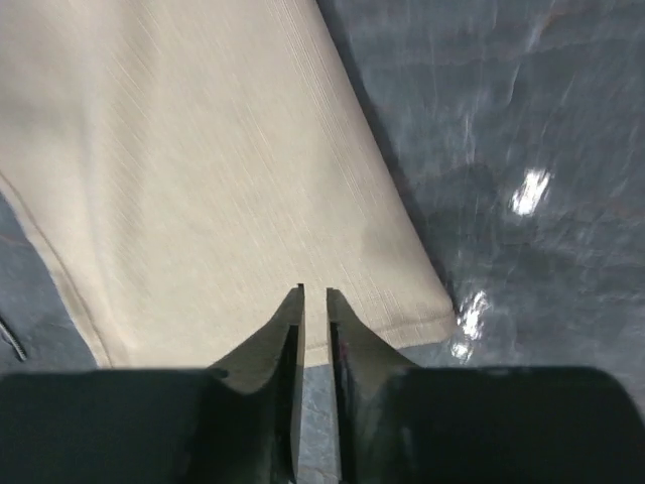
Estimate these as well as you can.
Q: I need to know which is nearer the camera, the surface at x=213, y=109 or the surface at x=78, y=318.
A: the surface at x=213, y=109
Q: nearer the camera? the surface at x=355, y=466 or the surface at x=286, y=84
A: the surface at x=355, y=466
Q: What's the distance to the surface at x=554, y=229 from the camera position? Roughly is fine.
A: roughly 16 centimetres
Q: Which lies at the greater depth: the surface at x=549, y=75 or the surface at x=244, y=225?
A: the surface at x=244, y=225
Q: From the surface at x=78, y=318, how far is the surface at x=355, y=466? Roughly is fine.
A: roughly 30 centimetres
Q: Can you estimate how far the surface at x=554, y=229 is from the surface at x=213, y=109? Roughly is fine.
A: roughly 16 centimetres
